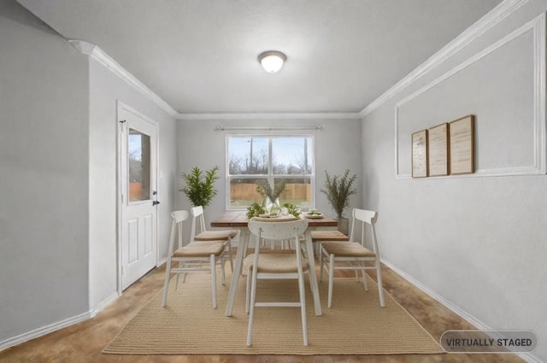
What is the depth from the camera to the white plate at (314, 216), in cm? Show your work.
Edges: (304, 216), (324, 216)
Real span across the view ~ 20.7 cm
Span in pixels = 324 - 304 = 20 px
Focal length ~ 280 px
Distance from the camera = focal length * real span / span in pixels = 280 * 20.7 / 20 = 289.8 cm
